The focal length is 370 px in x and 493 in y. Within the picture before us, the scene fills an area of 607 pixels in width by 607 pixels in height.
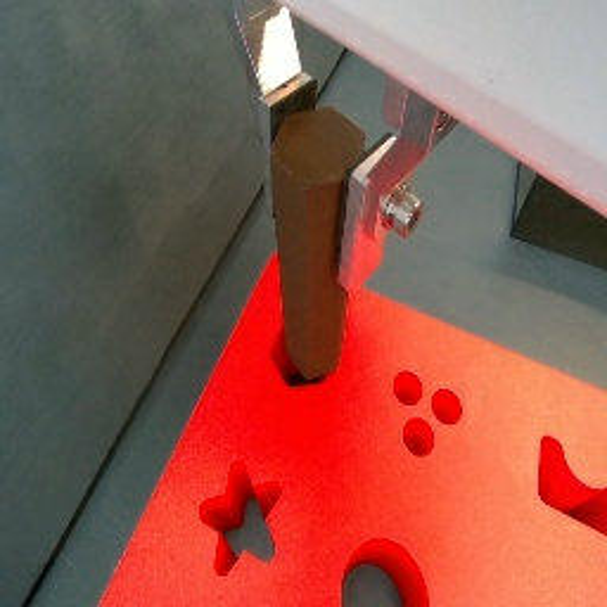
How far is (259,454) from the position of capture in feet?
0.59

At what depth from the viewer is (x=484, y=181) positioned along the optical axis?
0.34 meters

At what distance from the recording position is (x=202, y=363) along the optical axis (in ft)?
0.86

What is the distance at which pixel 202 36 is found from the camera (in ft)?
1.00

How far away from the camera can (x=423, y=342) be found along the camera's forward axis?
0.20 meters

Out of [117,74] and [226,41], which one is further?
[226,41]

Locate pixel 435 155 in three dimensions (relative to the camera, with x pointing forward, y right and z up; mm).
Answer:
(355, 133, 109)

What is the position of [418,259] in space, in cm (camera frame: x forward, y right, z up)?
(29.8, 9.8, 2.8)

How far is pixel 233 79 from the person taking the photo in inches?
12.68

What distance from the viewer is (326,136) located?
0.402ft

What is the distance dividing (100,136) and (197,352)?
12.7 centimetres

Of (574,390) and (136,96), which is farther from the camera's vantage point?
(136,96)

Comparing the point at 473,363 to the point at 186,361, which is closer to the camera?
the point at 473,363

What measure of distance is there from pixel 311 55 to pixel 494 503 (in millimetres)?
358

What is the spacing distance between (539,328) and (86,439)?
0.31 meters

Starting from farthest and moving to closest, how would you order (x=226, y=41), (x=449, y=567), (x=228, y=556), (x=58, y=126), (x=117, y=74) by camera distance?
(x=226, y=41), (x=117, y=74), (x=58, y=126), (x=228, y=556), (x=449, y=567)

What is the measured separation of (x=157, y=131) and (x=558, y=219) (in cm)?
30.5

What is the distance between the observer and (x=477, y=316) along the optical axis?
0.27 m

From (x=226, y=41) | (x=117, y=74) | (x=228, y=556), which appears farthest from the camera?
(x=226, y=41)

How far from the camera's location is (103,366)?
232mm

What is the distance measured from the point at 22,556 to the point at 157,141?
0.687 feet

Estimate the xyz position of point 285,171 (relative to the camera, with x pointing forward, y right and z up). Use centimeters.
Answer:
(12.0, -0.3, 3.2)

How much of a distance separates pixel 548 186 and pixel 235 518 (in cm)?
27.3
